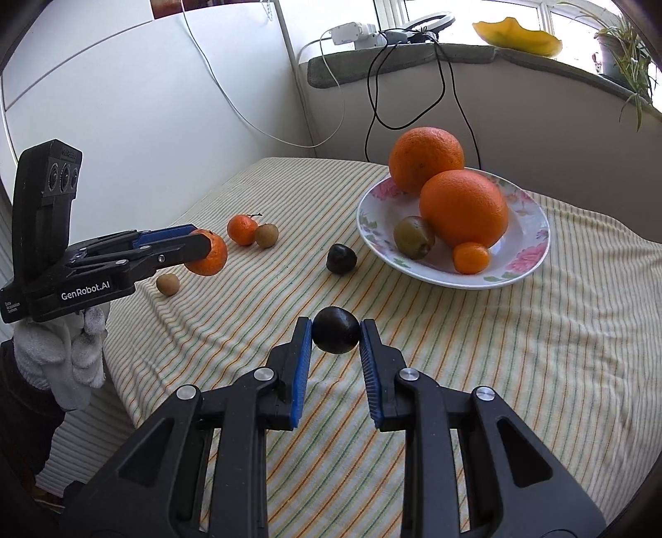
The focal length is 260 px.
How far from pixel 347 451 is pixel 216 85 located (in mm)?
576

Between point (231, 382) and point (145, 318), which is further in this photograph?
point (145, 318)

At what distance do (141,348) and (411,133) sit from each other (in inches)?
13.21

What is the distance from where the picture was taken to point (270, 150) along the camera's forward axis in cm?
54.2

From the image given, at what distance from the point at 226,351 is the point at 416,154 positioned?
0.739 feet

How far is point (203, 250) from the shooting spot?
0.546ft

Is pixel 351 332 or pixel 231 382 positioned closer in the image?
pixel 351 332

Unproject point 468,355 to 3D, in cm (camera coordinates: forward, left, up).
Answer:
(14.0, -8.7, -6.0)

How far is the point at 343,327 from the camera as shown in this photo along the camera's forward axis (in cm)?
11.2

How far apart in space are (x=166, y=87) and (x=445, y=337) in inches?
21.08

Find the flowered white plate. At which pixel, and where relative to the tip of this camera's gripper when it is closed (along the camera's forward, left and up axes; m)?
[534,232], offset (0.037, -0.171, 0.062)

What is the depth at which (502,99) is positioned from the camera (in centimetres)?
30.6

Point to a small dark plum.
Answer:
[335,335]

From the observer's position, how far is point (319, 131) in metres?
0.596

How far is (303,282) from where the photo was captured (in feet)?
0.726

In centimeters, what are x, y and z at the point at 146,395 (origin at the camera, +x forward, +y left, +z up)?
(15.4, 16.1, -11.6)

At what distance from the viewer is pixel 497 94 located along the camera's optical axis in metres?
0.304

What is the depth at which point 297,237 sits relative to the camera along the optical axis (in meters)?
0.272
